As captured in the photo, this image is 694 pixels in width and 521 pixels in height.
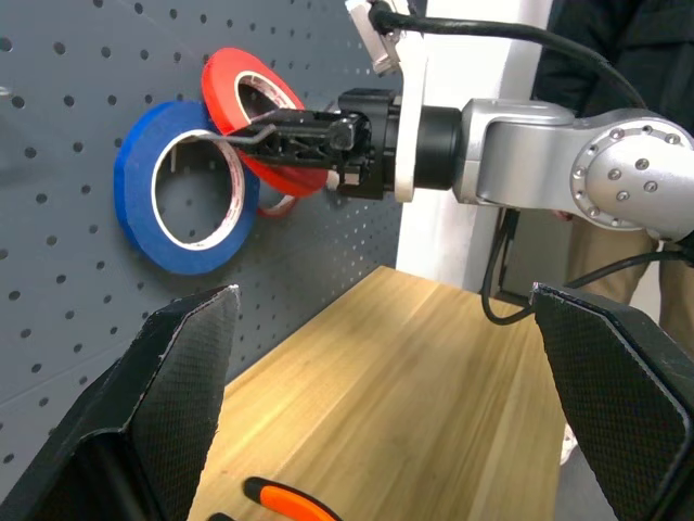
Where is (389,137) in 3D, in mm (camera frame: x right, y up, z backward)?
(26, 72, -248)

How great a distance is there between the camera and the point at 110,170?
26.0 cm

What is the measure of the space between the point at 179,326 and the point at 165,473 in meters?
0.023

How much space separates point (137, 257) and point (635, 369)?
0.293m

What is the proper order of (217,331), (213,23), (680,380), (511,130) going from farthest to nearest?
(213,23)
(511,130)
(217,331)
(680,380)

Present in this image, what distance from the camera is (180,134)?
0.267 meters

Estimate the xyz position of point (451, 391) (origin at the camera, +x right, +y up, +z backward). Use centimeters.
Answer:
(10.6, -12.9, -42.0)

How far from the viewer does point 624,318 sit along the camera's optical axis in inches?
2.91

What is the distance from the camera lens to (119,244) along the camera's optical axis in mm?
278

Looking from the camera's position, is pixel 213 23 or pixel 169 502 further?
pixel 213 23

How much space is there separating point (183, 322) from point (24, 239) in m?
0.214

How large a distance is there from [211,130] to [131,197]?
7.4 centimetres

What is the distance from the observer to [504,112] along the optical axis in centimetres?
22.7

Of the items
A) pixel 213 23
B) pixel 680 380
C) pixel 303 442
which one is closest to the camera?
pixel 680 380

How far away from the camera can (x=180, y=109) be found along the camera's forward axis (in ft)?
0.865

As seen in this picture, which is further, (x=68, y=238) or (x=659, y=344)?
(x=68, y=238)

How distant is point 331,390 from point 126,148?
0.900 feet

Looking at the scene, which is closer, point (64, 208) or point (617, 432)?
point (617, 432)

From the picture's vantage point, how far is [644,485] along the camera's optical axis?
6.3 centimetres

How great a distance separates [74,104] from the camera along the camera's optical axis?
0.233m

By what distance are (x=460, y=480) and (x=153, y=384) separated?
1.074 feet

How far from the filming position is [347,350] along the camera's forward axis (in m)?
0.465

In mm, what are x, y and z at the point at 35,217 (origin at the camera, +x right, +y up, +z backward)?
(-169, 24, -231)
